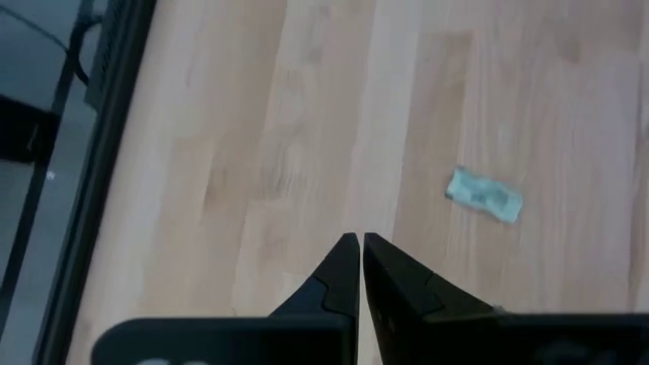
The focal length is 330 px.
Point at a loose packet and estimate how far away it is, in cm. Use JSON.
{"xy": [486, 196], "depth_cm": 28.1}
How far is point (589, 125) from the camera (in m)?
0.279
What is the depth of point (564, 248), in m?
0.267
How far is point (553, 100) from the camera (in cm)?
28.8
